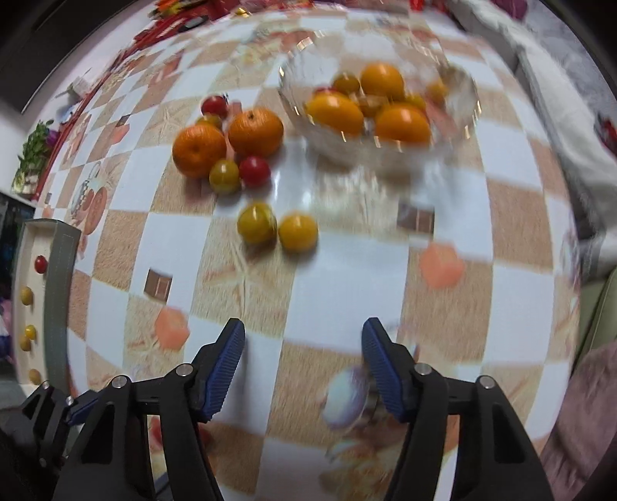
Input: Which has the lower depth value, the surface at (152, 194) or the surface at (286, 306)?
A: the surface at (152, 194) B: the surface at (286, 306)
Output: B: the surface at (286, 306)
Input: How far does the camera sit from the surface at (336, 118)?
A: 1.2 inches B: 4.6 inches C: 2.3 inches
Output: B: 4.6 inches
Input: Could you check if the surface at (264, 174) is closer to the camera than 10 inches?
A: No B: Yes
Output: B: Yes
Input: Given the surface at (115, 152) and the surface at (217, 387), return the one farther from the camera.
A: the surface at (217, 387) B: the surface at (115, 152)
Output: B: the surface at (115, 152)
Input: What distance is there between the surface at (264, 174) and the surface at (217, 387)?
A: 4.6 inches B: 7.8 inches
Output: A: 4.6 inches
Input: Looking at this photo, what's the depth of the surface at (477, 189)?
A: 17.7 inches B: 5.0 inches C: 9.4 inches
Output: B: 5.0 inches
